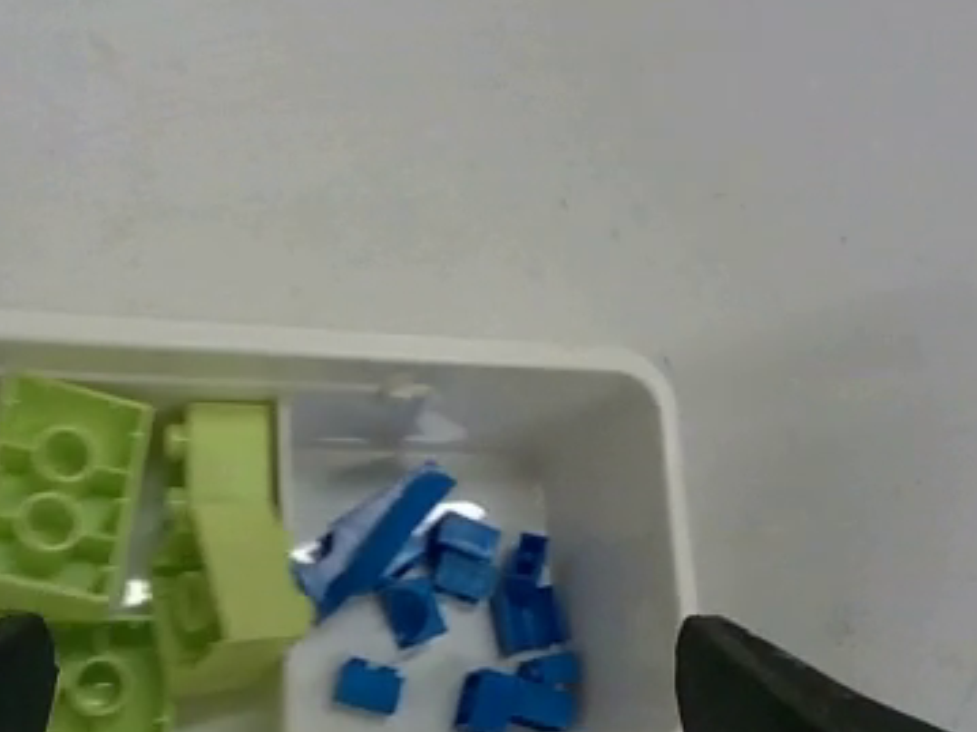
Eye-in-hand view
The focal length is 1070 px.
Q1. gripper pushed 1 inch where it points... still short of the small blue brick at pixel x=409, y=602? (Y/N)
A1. Y

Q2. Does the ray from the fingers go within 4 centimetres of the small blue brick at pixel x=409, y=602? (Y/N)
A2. N

